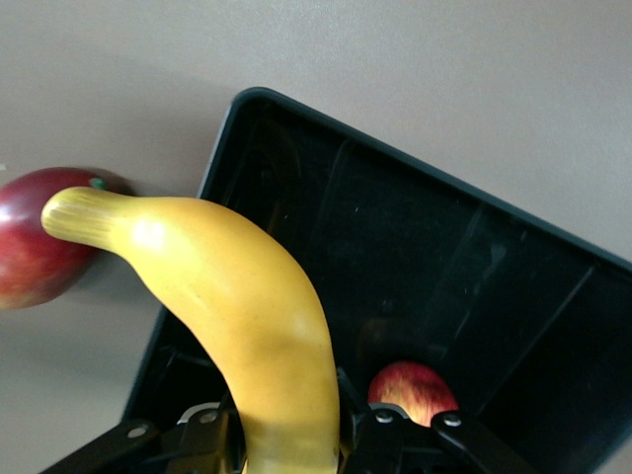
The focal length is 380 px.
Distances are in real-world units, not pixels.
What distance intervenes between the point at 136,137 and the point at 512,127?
0.850 ft

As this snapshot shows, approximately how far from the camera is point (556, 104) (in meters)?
0.268

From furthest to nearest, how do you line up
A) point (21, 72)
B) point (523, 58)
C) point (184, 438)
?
point (523, 58)
point (21, 72)
point (184, 438)

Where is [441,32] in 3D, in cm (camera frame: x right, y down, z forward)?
(7.8, -13.4, 24.3)

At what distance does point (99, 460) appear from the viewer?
0.097 metres

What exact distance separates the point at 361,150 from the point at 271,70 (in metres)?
0.080

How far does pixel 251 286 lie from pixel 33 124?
0.226 m

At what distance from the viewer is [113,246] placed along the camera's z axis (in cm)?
12.0

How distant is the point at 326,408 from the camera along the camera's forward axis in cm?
12.2

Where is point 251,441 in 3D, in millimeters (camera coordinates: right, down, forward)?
(-22, 64, 121)

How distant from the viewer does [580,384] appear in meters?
0.304

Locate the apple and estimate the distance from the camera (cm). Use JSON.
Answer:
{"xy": [414, 390], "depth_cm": 30.2}

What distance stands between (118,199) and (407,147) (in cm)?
20.1

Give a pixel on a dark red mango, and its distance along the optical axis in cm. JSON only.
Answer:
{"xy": [30, 237], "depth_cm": 21.5}

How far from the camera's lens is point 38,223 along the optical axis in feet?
0.701

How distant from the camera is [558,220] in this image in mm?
305

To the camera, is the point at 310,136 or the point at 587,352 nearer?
the point at 310,136

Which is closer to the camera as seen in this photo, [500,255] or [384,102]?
[384,102]

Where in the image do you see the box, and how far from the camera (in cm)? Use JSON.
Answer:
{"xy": [475, 266], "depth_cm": 31.5}

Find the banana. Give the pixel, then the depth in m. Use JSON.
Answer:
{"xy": [237, 295], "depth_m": 0.110}

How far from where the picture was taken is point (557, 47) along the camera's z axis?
25.3 centimetres
